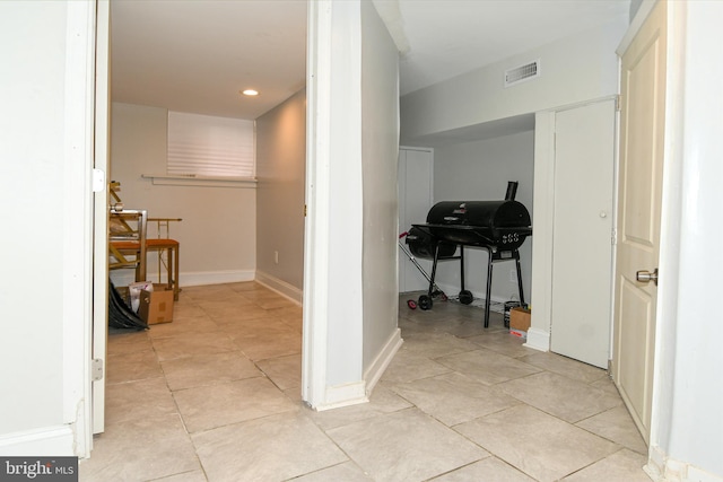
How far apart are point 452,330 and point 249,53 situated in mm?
2757

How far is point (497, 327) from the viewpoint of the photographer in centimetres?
377

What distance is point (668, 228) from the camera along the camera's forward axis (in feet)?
5.41

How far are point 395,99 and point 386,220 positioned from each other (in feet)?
2.84

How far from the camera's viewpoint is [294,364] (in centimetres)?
283

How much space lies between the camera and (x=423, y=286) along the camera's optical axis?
5430mm

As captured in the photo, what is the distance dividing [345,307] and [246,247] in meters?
3.95

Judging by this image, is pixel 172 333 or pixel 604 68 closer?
pixel 604 68

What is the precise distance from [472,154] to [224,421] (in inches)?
148

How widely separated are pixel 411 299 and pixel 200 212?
9.45 feet

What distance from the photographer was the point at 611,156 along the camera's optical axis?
2.75 metres

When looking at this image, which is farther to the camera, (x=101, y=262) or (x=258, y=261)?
(x=258, y=261)

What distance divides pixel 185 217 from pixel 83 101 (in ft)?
13.4

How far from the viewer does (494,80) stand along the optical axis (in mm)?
3529

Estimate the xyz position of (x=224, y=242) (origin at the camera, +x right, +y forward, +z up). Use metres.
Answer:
(-1.79, 5.75, -0.01)

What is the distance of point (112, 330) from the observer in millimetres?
3502

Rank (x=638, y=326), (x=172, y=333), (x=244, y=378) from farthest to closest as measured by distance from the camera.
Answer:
(x=172, y=333) → (x=244, y=378) → (x=638, y=326)

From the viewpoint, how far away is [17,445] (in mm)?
1567

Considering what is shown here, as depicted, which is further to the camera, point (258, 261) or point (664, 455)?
point (258, 261)

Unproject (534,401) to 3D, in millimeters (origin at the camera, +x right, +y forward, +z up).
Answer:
(909, 2311, -841)

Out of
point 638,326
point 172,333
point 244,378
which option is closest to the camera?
point 638,326

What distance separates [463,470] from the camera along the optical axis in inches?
65.3

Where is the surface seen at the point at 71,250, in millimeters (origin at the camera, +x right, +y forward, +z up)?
(-1068, 1625, -33)
